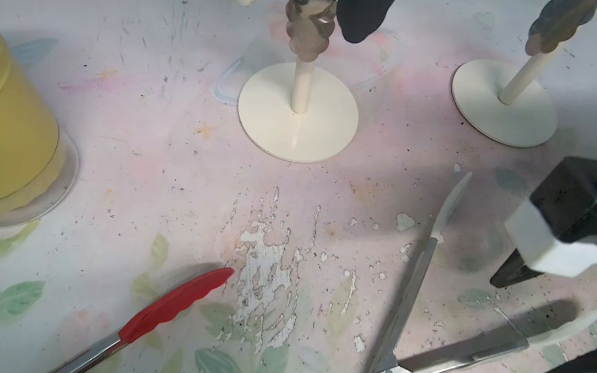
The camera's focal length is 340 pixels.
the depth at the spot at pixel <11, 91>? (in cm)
23.6
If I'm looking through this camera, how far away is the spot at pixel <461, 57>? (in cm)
47.3
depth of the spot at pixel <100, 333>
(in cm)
26.1
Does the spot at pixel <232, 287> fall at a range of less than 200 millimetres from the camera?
nope
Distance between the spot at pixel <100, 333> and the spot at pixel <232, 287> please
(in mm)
107
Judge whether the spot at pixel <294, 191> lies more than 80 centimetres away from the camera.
nope
